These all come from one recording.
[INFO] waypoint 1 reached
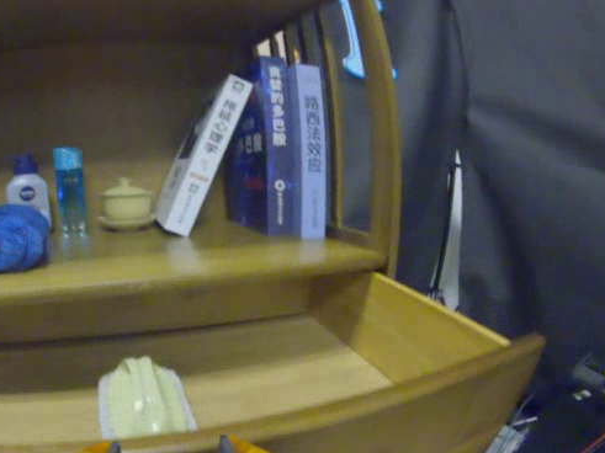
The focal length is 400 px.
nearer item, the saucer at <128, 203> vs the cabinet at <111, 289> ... The cabinet.
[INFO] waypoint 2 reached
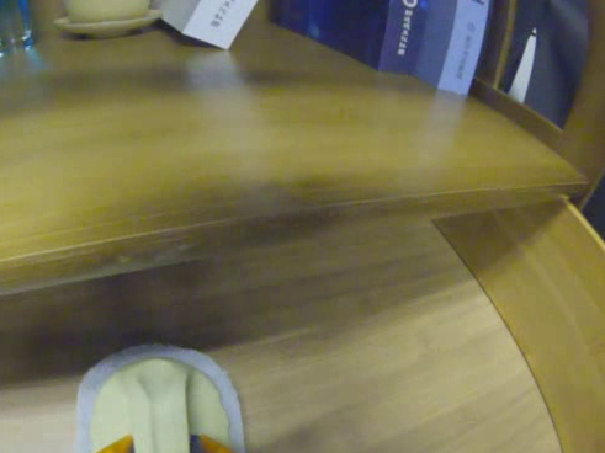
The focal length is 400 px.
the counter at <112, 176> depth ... 4.3 in.
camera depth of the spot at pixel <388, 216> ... 5.1 in.
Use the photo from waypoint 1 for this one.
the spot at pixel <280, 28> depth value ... 22.9 in.
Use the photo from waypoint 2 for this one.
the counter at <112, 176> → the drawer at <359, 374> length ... 6.7 in.
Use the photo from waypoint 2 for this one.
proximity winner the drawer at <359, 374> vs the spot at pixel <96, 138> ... The spot at pixel <96, 138>.
